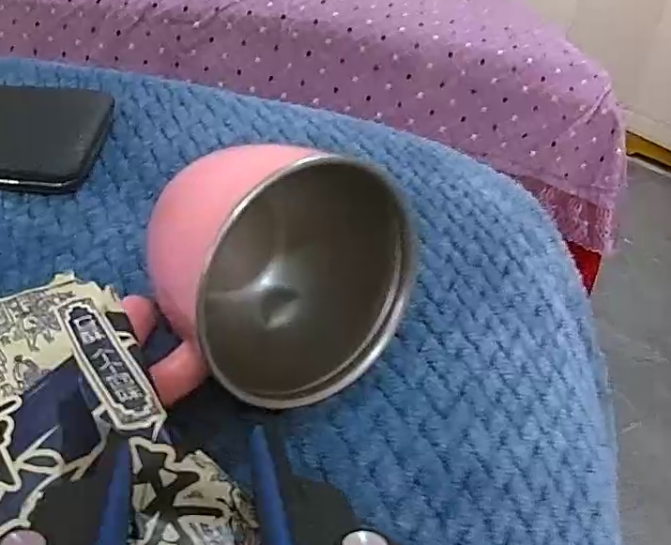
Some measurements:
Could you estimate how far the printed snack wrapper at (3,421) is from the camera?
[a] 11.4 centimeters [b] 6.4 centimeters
[a] 11.4 centimeters
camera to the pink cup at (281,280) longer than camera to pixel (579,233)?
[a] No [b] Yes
[a] No
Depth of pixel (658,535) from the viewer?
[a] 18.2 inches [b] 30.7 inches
[b] 30.7 inches
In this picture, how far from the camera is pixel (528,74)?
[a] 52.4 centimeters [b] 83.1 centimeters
[b] 83.1 centimeters
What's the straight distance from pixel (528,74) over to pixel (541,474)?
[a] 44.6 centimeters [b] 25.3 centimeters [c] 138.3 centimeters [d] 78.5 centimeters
[d] 78.5 centimeters
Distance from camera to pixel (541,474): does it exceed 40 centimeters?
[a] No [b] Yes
[a] No
